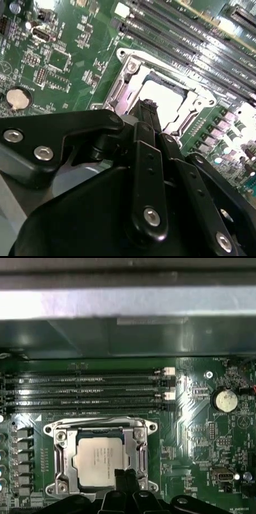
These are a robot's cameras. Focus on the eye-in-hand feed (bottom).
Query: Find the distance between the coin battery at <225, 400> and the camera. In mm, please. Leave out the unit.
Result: 202
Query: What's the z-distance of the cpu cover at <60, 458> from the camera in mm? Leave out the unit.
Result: 191
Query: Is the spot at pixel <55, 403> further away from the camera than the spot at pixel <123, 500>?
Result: Yes.
